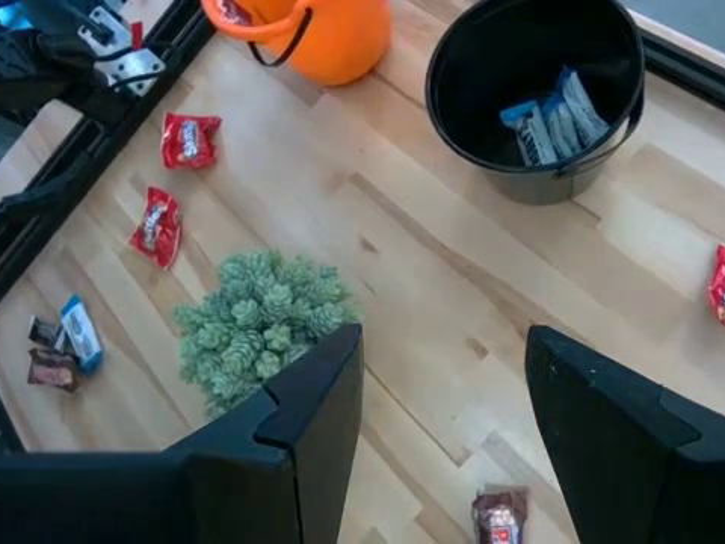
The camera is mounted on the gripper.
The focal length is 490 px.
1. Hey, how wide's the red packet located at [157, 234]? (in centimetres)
4.6 cm
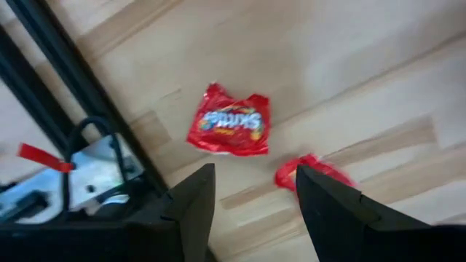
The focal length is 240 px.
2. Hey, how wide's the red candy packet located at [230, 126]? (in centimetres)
5.2 cm
